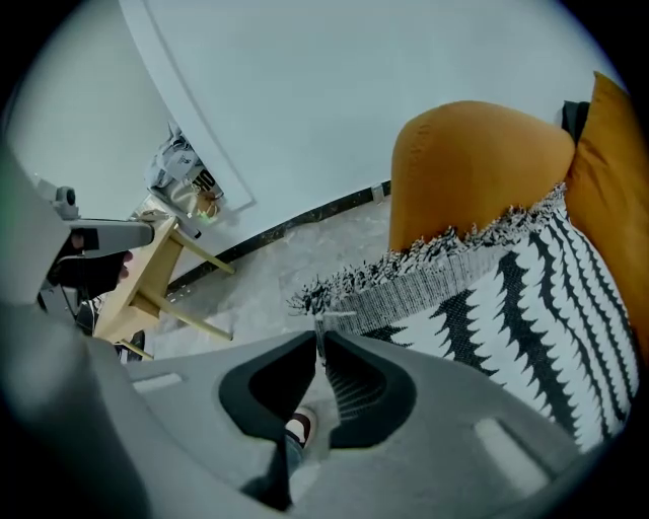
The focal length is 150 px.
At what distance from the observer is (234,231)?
2.517 feet

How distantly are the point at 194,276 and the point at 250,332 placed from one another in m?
0.704

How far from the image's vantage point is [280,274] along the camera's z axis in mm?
728

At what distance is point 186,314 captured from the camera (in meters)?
0.435

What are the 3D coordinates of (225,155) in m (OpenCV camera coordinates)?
(-0.399, -0.421, 0.510)

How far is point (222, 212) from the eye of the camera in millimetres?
654

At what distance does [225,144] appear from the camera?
48.1cm

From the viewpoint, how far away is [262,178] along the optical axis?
630mm

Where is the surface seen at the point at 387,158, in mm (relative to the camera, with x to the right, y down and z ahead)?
(353, -520, 696)

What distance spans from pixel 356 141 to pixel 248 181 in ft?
1.747

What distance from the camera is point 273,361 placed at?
6.3 centimetres

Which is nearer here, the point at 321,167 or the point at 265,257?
the point at 321,167

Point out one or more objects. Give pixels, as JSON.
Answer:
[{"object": "orange armrest", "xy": [472, 167]}, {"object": "black-and-white blanket", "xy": [527, 305]}]

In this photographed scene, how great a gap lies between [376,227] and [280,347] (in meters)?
0.744

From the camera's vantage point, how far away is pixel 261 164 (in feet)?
1.922

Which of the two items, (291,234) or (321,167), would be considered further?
(291,234)

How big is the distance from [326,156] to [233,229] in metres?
0.599

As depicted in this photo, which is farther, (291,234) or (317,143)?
(291,234)
